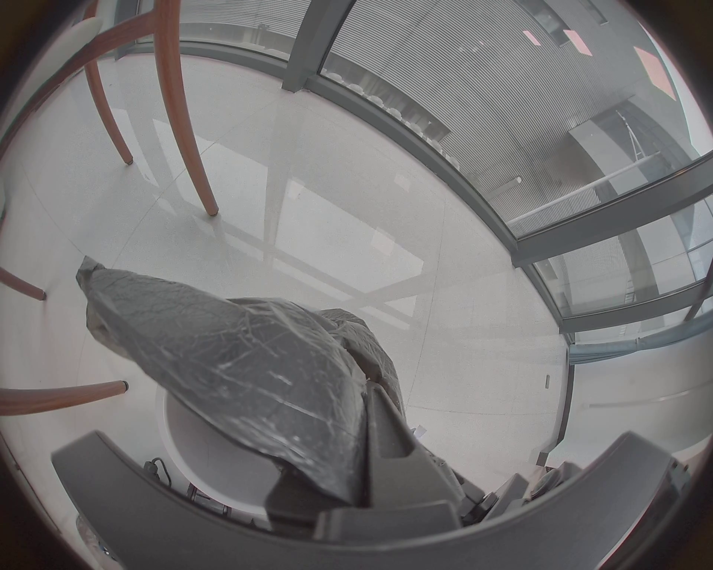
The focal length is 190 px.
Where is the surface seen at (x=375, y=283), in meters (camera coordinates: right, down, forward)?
(0.043, -0.004, 0.460)

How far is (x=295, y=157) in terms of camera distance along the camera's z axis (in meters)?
0.435

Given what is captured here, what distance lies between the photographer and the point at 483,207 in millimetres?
751

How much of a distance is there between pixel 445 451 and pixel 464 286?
56.6cm

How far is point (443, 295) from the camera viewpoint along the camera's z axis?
0.558 metres

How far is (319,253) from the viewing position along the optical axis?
41.3cm

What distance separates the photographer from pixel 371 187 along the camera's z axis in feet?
1.717

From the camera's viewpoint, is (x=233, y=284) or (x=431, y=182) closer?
(x=233, y=284)

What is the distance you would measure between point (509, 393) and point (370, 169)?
3.686 ft

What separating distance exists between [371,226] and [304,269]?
214mm

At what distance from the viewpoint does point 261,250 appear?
360 mm

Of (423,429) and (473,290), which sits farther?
(473,290)

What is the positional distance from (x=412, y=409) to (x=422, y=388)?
0.200 ft

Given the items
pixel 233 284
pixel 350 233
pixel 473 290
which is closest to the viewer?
pixel 233 284

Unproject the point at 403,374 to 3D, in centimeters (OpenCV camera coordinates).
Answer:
(11.6, 22.2, 44.5)

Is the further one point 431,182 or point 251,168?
point 431,182

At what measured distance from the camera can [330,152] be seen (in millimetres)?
489

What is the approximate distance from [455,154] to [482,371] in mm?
889

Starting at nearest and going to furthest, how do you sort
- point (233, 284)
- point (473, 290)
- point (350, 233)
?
point (233, 284) → point (350, 233) → point (473, 290)

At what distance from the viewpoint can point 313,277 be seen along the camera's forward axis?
0.397 metres

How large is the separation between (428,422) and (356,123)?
1.003m

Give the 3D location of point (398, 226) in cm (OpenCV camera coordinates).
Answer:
(11.8, -16.9, 53.3)

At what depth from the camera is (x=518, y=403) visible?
720mm
